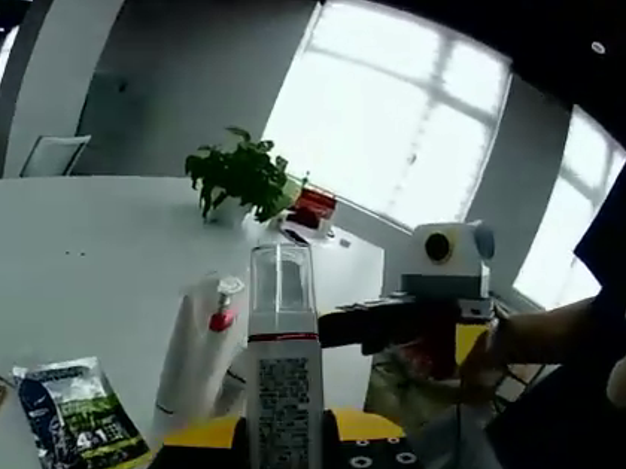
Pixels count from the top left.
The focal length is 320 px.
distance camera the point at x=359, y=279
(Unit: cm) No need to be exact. approx. 115 cm
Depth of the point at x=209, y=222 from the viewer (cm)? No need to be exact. approx. 104 cm
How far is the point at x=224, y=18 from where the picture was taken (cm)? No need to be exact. approx. 248 cm
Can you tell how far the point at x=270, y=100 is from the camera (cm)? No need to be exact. approx. 253 cm
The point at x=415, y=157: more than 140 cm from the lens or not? yes
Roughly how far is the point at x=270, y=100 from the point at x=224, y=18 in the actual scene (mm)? approx. 1088 mm
